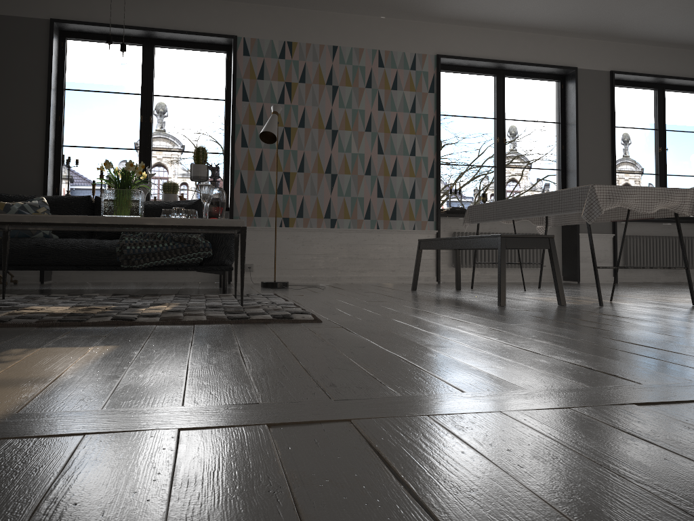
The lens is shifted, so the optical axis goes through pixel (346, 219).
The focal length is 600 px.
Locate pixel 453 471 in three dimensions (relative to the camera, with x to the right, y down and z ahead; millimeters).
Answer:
(156, 370, 882)

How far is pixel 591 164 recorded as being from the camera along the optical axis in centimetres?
732

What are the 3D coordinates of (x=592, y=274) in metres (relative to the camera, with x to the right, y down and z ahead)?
(2.97, 0.66, 7.24)

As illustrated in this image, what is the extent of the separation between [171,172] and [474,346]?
35860 mm

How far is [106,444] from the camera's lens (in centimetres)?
98

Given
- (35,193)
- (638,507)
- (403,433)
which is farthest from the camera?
(35,193)

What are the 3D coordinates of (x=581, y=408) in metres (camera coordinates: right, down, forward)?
(0.49, 0.40, 1.26)

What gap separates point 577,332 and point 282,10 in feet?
16.9

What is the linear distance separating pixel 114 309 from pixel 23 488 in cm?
246

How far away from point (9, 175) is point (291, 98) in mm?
2900

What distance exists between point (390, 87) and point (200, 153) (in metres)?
2.23

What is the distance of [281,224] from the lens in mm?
6407

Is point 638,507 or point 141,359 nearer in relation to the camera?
point 638,507

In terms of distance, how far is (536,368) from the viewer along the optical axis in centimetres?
170

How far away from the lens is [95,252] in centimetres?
437

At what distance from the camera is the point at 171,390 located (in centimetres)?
138

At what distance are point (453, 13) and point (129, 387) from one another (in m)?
6.13

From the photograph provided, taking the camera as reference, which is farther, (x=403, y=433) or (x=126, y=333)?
(x=126, y=333)

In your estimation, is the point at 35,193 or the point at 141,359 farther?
the point at 35,193

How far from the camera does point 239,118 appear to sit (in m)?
6.37

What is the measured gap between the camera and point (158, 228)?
3.28m

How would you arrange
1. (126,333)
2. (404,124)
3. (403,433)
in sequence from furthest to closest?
(404,124)
(126,333)
(403,433)

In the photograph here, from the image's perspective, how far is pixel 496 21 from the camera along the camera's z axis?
6.88 meters
